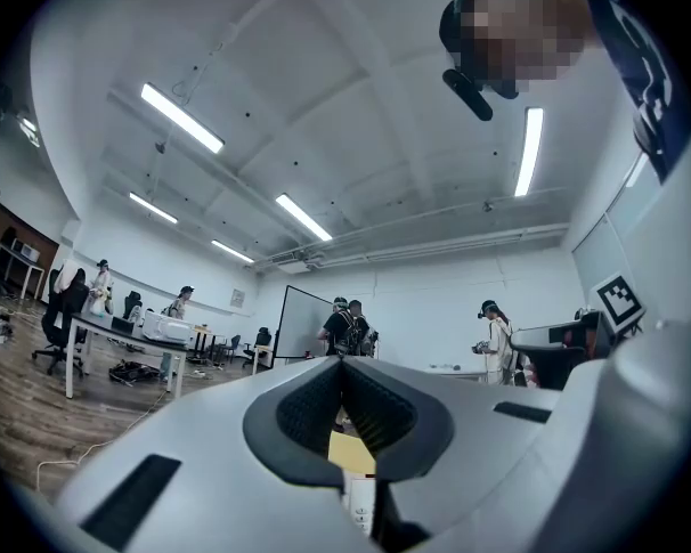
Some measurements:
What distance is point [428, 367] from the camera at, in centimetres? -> ~259.3 centimetres
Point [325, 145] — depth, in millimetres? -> ~2353 millimetres
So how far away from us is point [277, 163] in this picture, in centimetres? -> ~261.4 centimetres
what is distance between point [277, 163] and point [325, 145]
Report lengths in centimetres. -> ~93.2 centimetres
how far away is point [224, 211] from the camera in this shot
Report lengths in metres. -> ~3.534 metres
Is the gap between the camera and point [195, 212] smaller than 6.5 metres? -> yes
